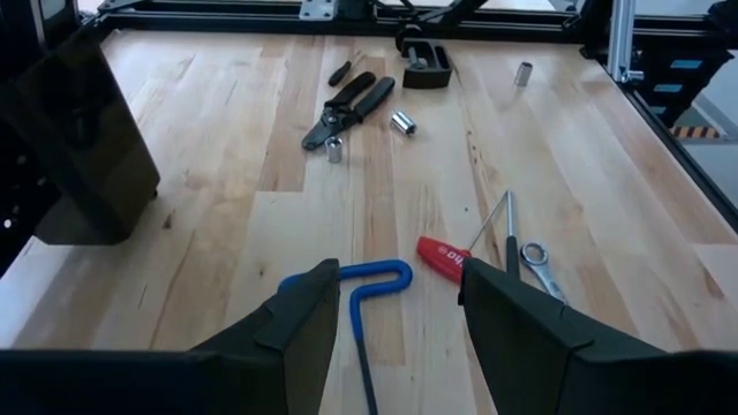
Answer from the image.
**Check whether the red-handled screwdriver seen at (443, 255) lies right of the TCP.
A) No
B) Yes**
B) Yes

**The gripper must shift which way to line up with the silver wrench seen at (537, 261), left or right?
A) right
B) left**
A) right

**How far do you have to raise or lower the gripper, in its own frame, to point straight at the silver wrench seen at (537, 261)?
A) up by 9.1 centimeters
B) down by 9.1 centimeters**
B) down by 9.1 centimeters

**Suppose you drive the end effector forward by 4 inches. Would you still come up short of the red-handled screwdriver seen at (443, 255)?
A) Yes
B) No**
A) Yes

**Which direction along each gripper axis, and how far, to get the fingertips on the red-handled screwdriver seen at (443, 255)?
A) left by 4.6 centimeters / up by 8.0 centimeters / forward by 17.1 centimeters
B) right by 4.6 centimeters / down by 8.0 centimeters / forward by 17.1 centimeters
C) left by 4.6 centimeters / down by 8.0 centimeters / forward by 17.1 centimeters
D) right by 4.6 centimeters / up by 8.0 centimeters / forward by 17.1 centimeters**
B) right by 4.6 centimeters / down by 8.0 centimeters / forward by 17.1 centimeters

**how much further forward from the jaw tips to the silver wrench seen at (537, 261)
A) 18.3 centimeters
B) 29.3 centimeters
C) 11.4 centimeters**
A) 18.3 centimeters

